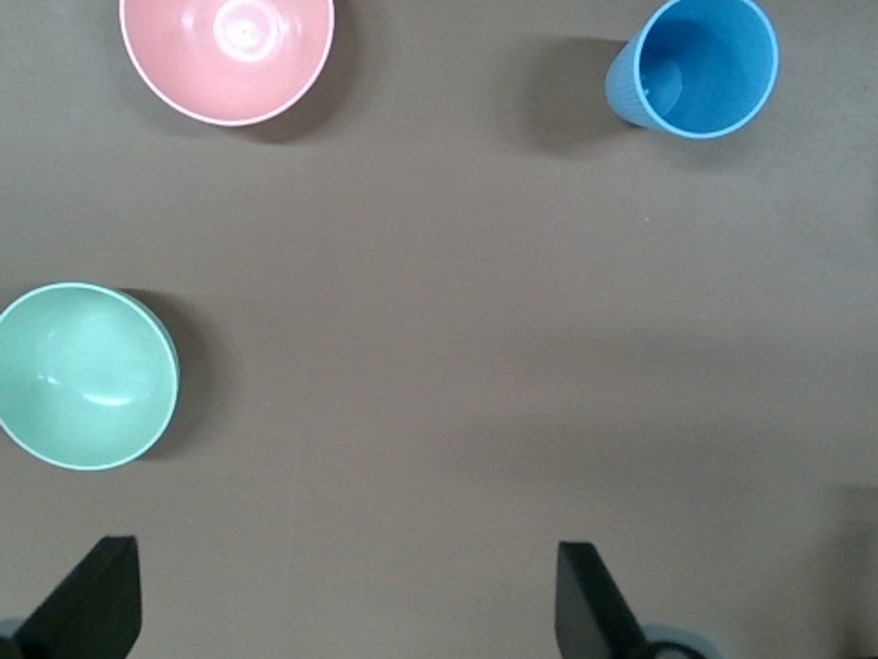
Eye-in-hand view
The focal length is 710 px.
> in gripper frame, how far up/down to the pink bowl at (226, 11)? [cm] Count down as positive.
-21.7
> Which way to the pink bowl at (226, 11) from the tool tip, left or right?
left
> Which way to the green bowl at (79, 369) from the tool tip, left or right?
left
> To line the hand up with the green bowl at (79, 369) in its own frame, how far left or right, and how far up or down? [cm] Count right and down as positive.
-23.0, 3.8
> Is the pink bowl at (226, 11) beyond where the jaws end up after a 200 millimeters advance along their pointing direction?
yes
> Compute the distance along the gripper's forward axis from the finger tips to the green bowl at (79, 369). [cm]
37.4
